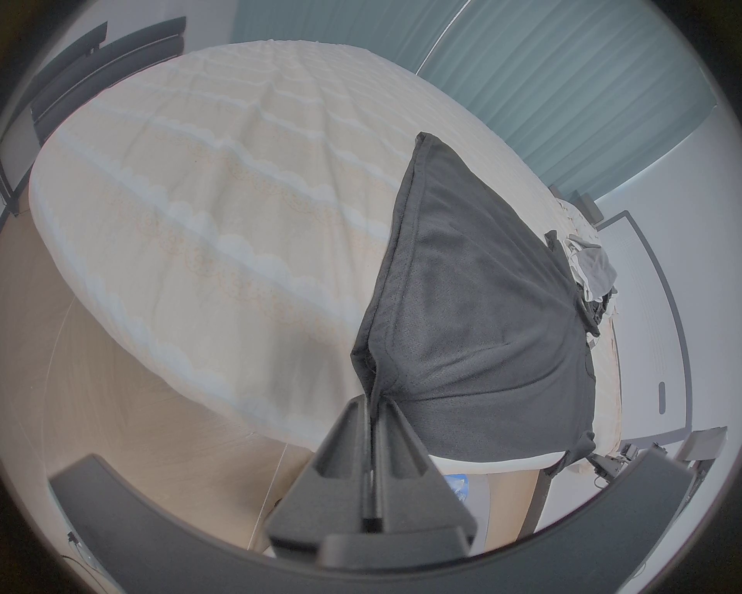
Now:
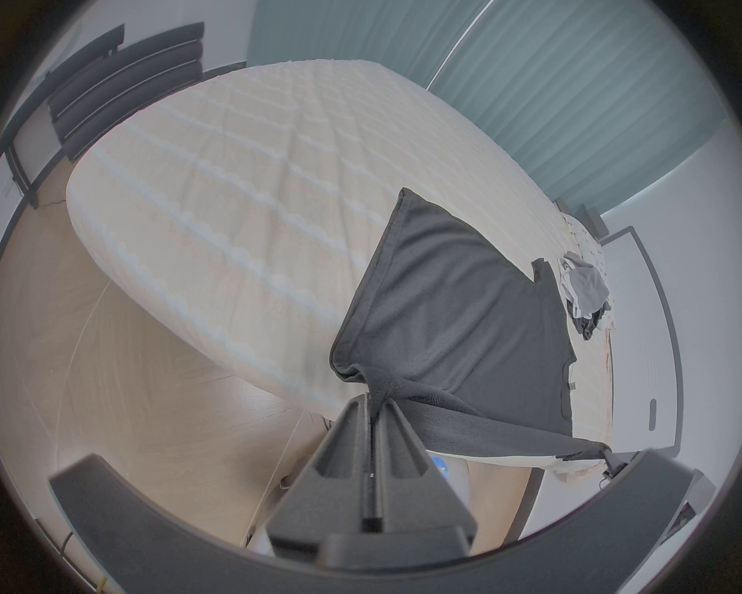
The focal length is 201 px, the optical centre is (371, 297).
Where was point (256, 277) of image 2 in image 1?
[195, 238]
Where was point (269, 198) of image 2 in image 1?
[230, 143]
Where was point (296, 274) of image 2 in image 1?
[258, 232]
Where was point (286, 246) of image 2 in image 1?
[246, 196]
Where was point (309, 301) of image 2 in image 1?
[277, 272]
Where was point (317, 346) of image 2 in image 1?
[291, 347]
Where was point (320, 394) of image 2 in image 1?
[302, 427]
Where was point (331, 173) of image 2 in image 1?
[315, 122]
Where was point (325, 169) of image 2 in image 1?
[307, 118]
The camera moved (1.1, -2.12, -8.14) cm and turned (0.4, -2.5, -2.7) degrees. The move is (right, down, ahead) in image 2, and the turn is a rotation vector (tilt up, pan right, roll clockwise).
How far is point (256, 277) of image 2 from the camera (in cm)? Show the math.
Match in image 1: (195, 238)
Lens distortion: too large to triangulate
Estimated depth ≈ 18.5 cm
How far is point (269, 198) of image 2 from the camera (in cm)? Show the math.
Match in image 1: (230, 143)
Lens distortion: too large to triangulate
Estimated depth ≈ 21.7 cm
